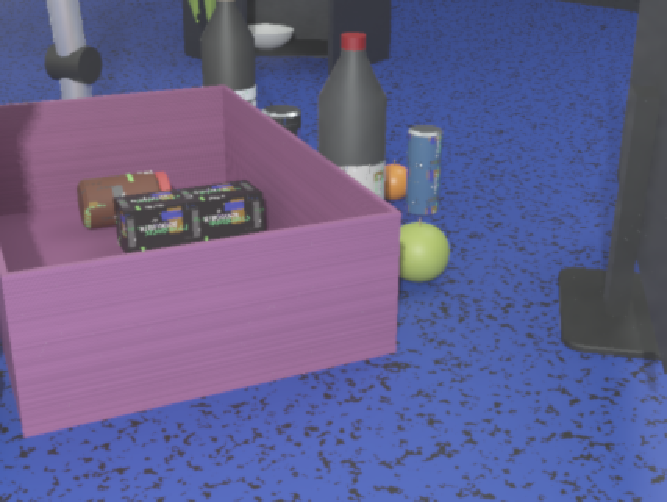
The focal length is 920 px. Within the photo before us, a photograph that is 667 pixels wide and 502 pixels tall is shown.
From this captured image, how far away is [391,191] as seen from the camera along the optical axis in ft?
4.785

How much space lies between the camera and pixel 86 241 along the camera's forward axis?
1315 millimetres

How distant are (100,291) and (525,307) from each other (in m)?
0.536

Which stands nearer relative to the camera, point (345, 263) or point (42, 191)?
point (345, 263)

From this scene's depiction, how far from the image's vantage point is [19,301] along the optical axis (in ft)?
2.751

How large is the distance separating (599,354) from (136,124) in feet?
2.584

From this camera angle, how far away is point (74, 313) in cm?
86.5

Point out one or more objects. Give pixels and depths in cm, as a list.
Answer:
- can (424, 169): 138.6 cm
- monitor (659, 169): 96.4 cm
- box (188, 215): 126.4 cm

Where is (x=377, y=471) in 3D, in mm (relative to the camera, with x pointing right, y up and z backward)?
(40, -202, -846)

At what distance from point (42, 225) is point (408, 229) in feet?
1.816

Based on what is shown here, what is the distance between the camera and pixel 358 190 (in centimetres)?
105.0

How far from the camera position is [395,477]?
0.838 m

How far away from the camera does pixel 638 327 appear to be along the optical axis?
1078 mm

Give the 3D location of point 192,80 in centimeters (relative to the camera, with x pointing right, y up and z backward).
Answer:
(-33.6, 40.8, -221.1)

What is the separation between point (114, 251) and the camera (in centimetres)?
128.6

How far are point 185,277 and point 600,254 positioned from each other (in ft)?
2.161
